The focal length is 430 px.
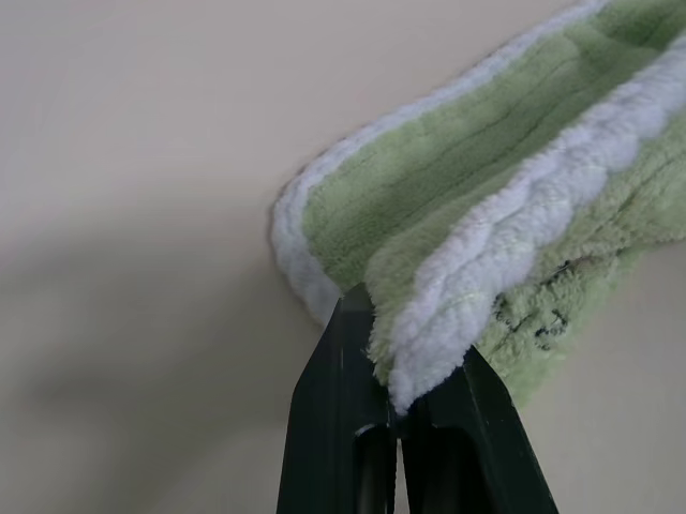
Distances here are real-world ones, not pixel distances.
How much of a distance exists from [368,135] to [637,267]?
8.9 centimetres

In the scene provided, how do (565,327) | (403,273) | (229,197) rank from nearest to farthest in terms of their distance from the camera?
(403,273) → (565,327) → (229,197)

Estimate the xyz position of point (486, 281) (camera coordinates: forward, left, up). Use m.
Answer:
(0.067, -0.023, -0.004)

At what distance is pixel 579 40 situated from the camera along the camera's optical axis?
6.64 inches

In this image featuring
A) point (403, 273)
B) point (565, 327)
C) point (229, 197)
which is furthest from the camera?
point (229, 197)

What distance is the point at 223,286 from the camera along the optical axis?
0.411ft

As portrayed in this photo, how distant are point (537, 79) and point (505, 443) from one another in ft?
0.488

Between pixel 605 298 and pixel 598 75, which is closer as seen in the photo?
pixel 605 298

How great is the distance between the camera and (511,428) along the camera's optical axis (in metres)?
0.058

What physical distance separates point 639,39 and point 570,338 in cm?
14.0

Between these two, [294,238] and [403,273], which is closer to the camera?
[403,273]

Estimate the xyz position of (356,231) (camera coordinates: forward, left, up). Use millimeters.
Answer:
(128, -4, 8)

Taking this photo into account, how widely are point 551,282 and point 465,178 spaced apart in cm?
4.7

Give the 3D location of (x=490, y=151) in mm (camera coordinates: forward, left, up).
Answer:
(142, -49, 36)

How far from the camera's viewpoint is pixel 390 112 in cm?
15.6

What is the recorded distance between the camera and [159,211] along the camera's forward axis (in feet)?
0.453

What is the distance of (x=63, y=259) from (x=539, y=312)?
0.137 metres

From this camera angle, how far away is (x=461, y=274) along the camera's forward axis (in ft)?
0.217

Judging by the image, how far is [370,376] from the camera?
0.061 meters

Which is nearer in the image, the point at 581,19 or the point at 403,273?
the point at 403,273

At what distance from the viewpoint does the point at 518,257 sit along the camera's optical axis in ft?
0.233

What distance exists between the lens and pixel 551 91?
156 millimetres

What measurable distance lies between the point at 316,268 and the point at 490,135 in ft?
0.257
